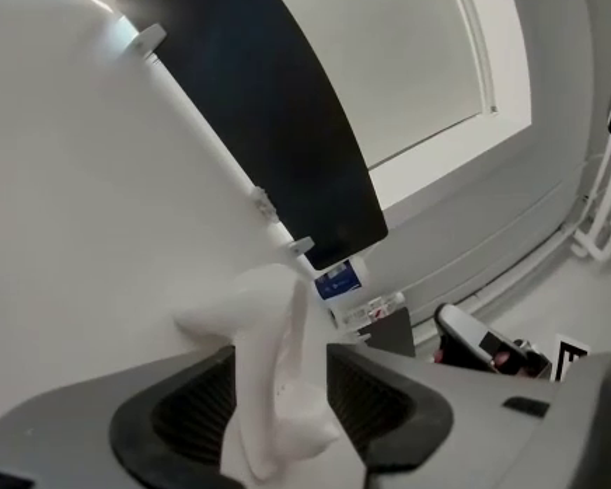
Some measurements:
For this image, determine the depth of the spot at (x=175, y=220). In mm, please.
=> approximately 183 mm
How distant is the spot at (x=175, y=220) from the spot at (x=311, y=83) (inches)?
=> approximately 13.4 in
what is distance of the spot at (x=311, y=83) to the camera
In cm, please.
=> approximately 33.3 cm
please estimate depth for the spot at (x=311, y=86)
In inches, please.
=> approximately 13.2 in
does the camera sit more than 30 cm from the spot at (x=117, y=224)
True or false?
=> false
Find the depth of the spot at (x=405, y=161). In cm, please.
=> approximately 74.2 cm
